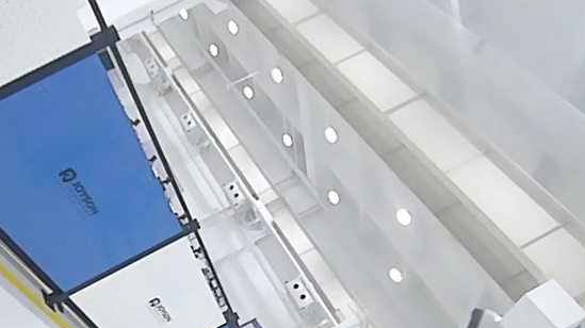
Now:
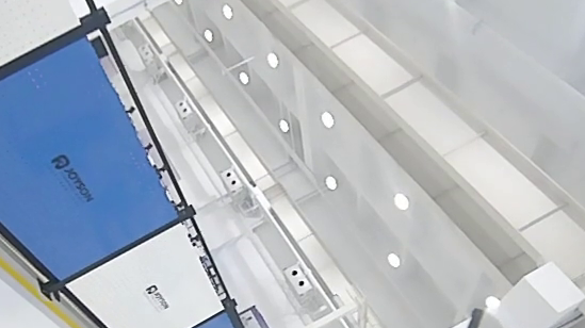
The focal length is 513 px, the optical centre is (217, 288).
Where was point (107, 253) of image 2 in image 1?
[111, 266]
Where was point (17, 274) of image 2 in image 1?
[22, 285]
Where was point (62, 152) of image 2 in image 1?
[69, 166]
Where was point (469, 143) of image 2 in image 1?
[471, 160]
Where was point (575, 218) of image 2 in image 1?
[577, 236]
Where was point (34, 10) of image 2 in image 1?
[46, 26]
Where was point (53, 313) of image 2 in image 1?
[57, 324]
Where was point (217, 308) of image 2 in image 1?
[219, 321]
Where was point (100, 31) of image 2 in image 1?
[109, 47]
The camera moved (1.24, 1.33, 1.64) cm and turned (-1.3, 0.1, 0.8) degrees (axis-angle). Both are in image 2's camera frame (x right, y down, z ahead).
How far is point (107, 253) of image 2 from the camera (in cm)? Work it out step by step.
In image 1: (111, 266)
Lens distortion: small
Corrected for the turn = (111, 266) rotated by (1.3, -0.1, -0.8) degrees = (110, 256)
Disparity in x = 110 - 107 = 3 px, too small to triangulate
Depth by eye ~ 341.0 cm
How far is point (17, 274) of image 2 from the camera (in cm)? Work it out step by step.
In image 1: (22, 285)
Lens distortion: small
Corrected for the turn = (22, 285) rotated by (1.3, -0.1, -0.8) degrees = (21, 276)
Disparity in x = 21 - 17 = 4 px, too small to triangulate
Depth by eye ~ 305.2 cm
